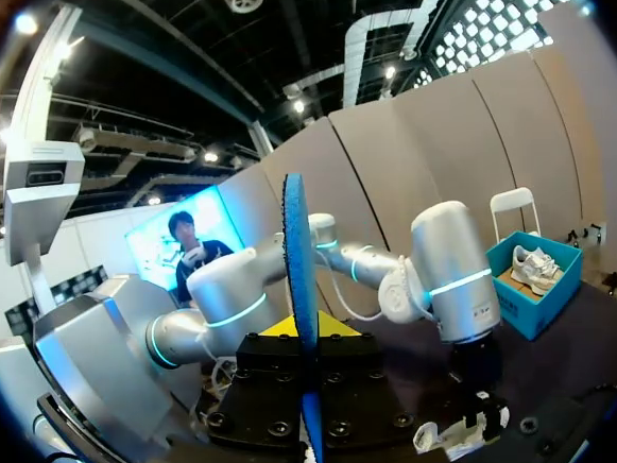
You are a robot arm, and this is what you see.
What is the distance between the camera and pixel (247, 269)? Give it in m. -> 0.37
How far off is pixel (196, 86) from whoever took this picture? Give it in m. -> 3.05
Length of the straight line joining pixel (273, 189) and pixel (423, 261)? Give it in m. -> 1.86
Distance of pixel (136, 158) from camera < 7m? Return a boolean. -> True
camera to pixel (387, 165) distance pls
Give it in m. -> 1.61
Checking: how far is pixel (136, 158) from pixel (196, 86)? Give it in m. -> 2.08
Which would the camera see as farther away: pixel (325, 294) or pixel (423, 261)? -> pixel (325, 294)
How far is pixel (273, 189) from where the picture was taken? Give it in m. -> 2.02
